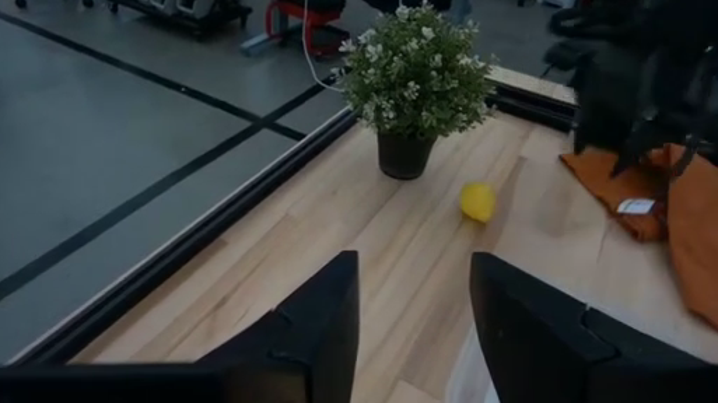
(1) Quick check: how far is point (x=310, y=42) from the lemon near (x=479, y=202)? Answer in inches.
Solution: 106.5 in
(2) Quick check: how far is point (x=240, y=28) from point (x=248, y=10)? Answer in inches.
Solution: 6.8 in
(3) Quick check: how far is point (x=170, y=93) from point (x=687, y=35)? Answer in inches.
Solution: 103.7 in
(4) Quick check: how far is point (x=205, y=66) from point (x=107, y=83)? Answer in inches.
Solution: 21.7 in
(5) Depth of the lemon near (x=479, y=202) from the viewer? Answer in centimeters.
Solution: 55.3 cm
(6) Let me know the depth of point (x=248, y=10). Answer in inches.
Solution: 133.5 in
